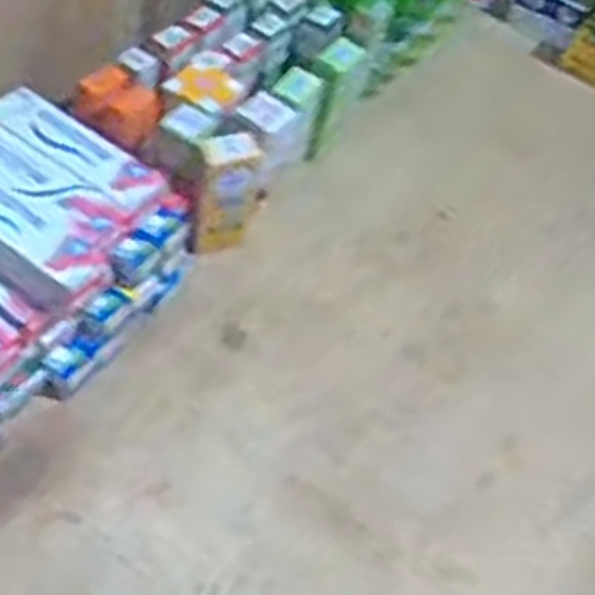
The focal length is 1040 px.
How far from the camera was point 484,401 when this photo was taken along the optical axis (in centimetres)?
88.2

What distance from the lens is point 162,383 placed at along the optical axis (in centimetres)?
81.4

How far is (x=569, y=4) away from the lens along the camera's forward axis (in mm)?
1144

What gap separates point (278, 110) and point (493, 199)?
0.286m

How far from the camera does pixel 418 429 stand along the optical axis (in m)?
0.859

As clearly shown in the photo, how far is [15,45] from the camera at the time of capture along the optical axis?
2.881 ft

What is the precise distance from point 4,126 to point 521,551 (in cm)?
51.0

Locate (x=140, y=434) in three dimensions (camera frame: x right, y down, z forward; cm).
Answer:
(-11.7, 10.1, 78.4)

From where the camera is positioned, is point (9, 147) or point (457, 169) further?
point (457, 169)

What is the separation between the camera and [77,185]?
78.5 centimetres

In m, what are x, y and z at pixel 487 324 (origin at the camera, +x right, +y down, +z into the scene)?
(0.162, 0.022, 0.926)

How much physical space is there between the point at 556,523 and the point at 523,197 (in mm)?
362

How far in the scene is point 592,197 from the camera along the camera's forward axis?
1.077 meters

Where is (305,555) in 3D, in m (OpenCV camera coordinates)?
(0.004, 0.182, 0.772)

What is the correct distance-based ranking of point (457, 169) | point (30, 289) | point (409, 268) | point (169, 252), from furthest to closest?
point (457, 169) → point (409, 268) → point (169, 252) → point (30, 289)

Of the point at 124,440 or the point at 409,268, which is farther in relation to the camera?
the point at 409,268

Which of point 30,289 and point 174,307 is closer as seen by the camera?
point 30,289

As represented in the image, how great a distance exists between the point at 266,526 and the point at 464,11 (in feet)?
2.109

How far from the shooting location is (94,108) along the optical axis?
2.910 feet

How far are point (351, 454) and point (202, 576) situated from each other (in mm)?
157

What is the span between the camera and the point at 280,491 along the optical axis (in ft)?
2.613

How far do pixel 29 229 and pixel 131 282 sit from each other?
8.9cm

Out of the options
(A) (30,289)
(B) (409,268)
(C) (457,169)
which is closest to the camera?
(A) (30,289)
